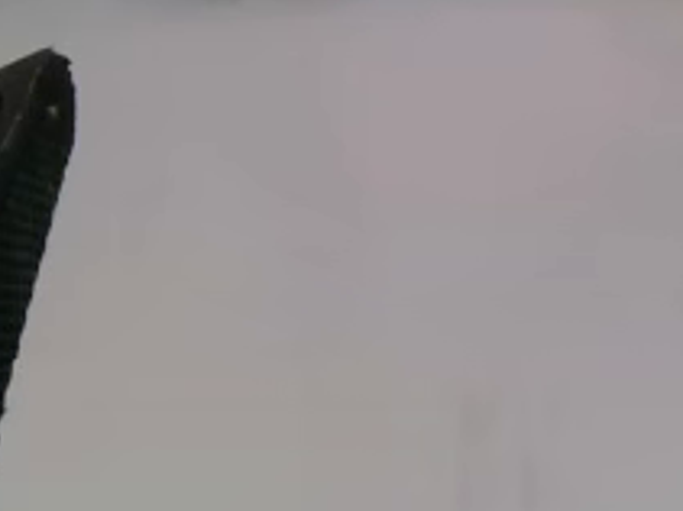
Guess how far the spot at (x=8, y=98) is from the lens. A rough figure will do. 4 in
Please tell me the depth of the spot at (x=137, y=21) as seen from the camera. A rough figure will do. 16 in
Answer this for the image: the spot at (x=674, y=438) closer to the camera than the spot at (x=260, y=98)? Yes
